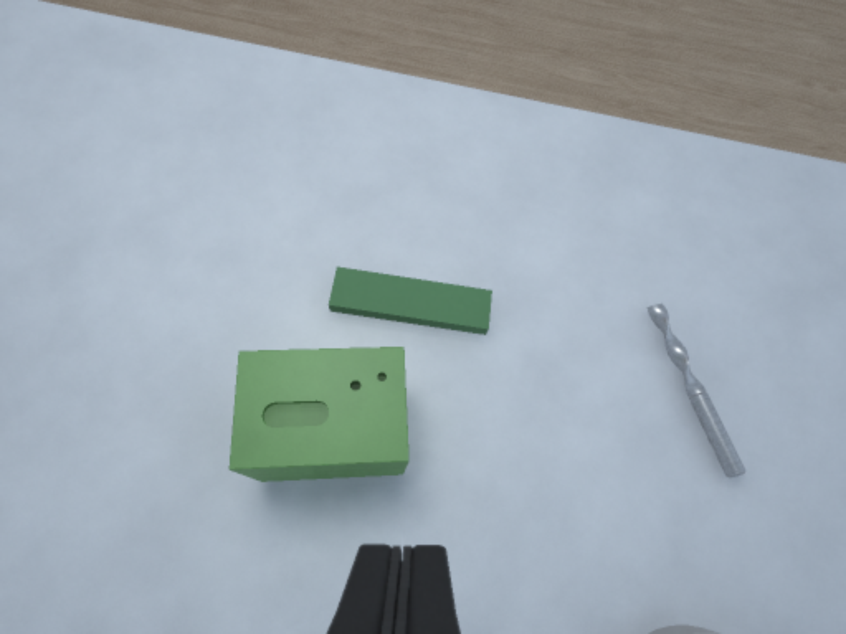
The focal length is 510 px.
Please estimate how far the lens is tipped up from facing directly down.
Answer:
about 22 deg
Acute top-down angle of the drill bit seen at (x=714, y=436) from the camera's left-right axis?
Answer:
about 74 deg
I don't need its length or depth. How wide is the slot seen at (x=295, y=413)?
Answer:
about 1.3 cm
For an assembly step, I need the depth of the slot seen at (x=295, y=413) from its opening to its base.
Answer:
about 0.4 cm
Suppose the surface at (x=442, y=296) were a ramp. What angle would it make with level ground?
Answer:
about 0 deg
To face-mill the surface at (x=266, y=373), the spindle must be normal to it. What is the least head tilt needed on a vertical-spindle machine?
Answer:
about 0 deg
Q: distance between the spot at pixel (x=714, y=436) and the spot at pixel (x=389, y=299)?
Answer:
about 23.2 cm
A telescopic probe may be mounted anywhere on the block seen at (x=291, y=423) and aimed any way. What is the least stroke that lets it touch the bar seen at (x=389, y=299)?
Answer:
about 4.2 cm
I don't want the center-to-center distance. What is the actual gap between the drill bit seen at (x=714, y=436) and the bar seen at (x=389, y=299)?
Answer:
about 11.4 cm
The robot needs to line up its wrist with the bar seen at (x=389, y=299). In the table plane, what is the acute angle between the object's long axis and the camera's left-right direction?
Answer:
about 8 deg
